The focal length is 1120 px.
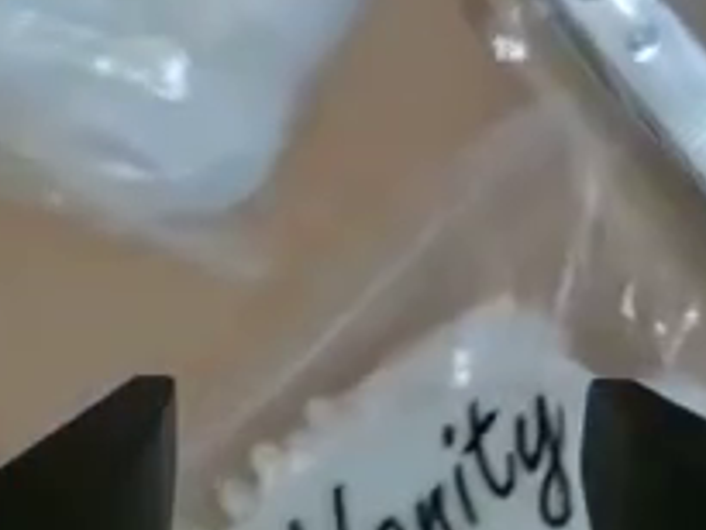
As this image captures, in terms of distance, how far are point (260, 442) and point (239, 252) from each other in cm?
2.9

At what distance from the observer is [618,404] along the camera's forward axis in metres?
0.101

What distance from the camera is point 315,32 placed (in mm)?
140

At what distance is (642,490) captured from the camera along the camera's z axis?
3.69 inches

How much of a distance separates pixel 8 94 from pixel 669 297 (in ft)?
0.342

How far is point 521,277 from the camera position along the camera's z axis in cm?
17.1

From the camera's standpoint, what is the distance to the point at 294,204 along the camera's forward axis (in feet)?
0.526

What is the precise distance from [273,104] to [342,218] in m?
0.026

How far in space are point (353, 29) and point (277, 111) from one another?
0.068 ft

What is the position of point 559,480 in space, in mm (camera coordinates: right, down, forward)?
(29, 30, 161)

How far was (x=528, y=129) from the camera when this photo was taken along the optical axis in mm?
165

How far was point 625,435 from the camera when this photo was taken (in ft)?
0.316

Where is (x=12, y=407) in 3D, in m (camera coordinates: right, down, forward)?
(-0.049, 0.020, 0.158)

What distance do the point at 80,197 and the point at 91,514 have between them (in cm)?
8.1

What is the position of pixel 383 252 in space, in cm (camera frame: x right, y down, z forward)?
(0.4, -0.2, 16.5)

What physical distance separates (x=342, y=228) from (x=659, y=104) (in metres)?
0.048

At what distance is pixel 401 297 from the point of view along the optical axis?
6.58 inches

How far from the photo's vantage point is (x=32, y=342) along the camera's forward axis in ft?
0.514
